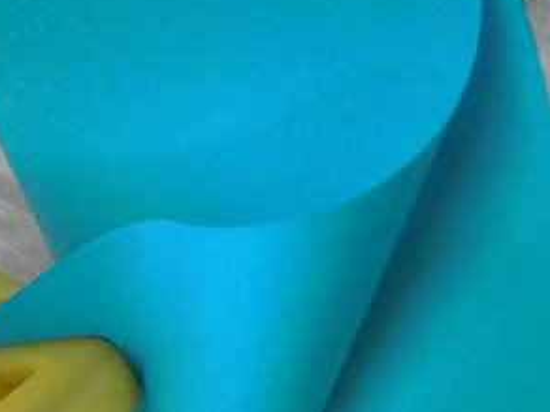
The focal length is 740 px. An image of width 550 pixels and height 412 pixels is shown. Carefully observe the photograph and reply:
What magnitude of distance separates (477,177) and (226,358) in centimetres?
3.7

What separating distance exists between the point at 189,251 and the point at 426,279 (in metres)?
0.027

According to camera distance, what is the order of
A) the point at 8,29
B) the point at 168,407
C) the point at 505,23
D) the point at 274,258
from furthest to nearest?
the point at 8,29 > the point at 168,407 > the point at 274,258 > the point at 505,23

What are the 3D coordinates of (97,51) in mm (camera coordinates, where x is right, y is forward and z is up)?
(-24, 106, 21)

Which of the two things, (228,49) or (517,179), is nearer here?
(517,179)

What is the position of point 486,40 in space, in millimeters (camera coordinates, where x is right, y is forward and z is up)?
(18, 62, 14)

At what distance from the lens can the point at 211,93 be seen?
91 mm

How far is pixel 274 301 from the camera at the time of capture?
8.1cm

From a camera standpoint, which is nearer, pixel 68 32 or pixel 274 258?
pixel 274 258

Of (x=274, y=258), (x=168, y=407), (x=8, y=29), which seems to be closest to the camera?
(x=274, y=258)

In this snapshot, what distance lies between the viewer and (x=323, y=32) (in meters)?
0.075

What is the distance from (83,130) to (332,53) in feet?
0.175

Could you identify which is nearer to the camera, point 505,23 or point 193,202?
point 505,23

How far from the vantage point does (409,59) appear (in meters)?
0.068

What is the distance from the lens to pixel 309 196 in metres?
0.083

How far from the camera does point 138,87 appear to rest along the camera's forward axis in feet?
0.334

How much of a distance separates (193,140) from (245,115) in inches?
0.45

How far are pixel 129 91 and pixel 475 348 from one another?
5.8 cm

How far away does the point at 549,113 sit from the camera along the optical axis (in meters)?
0.060

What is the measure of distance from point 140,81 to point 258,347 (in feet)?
0.131

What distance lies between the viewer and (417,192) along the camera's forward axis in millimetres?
72

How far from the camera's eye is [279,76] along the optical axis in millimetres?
81

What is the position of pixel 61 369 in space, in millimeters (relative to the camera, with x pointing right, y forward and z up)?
(-28, 101, -22)
